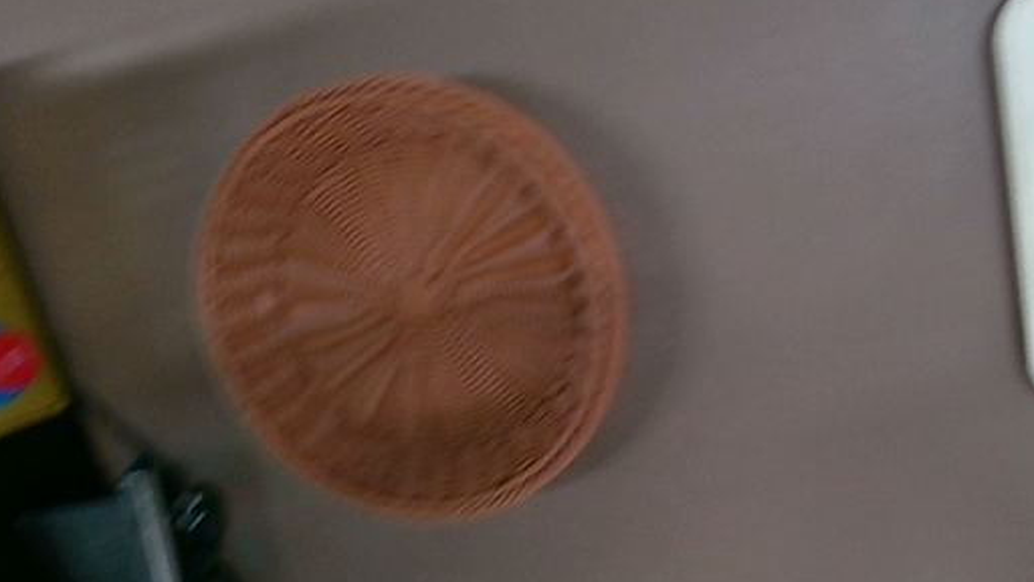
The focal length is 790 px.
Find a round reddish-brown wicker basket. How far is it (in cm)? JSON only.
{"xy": [410, 275], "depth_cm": 54.0}
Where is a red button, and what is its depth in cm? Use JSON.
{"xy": [7, 360], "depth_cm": 54.0}
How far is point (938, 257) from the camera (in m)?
0.506
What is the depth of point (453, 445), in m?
0.569
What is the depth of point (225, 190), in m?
0.503
